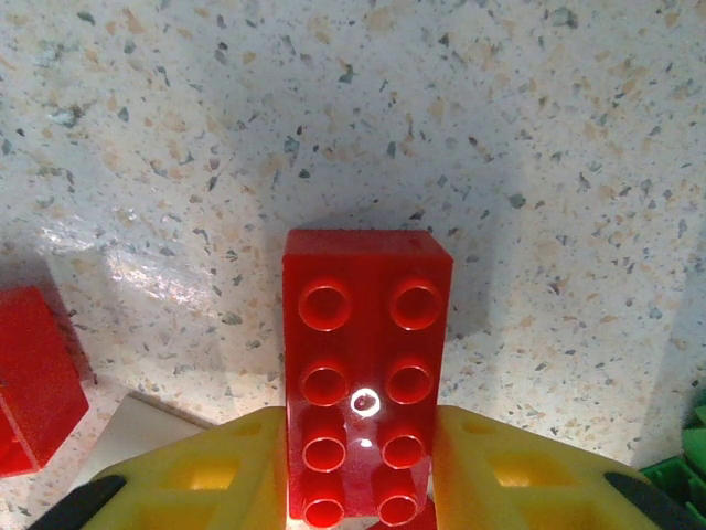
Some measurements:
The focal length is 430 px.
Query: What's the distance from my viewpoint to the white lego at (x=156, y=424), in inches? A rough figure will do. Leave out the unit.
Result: 4
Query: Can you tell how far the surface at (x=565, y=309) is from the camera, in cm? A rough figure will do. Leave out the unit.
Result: 11
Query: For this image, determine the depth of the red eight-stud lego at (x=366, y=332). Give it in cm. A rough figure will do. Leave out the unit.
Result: 8
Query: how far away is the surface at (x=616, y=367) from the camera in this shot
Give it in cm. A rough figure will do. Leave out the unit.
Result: 11
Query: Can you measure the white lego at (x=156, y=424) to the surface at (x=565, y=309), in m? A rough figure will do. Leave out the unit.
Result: 0.10
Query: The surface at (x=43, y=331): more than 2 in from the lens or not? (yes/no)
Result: Yes
